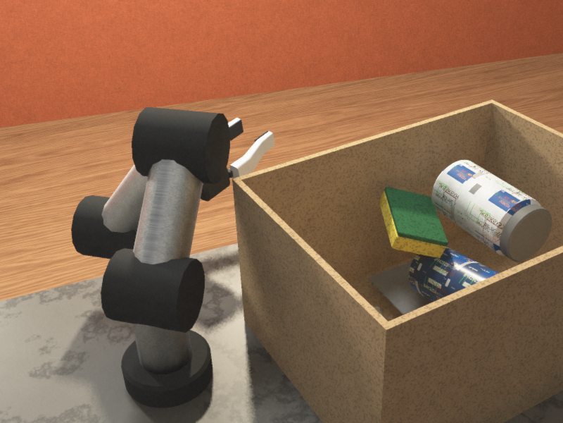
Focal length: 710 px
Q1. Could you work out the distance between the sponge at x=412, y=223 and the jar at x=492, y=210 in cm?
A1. About 9.4 cm apart.

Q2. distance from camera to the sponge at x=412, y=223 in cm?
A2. Close to 85.2 cm.

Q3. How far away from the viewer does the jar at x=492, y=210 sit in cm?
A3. It's roughly 81.5 cm from the lens.

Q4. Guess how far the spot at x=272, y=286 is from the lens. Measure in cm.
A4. Looks like 80.7 cm.

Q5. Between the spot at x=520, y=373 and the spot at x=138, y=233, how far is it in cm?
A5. Best guess: 44.1 cm.

